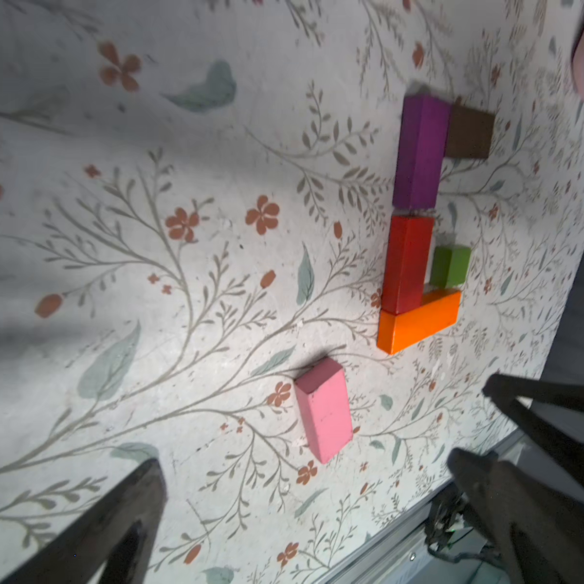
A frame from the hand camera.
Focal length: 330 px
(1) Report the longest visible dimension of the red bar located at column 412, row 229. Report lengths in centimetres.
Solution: 6.0 centimetres.
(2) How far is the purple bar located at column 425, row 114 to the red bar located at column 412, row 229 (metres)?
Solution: 0.060 metres.
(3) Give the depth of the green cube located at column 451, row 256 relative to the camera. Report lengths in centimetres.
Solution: 24.7 centimetres.
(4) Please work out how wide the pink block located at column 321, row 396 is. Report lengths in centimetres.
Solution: 3.1 centimetres.
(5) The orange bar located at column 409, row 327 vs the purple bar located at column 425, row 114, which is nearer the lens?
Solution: The purple bar.
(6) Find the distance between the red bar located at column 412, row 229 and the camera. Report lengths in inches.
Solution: 8.0 inches.
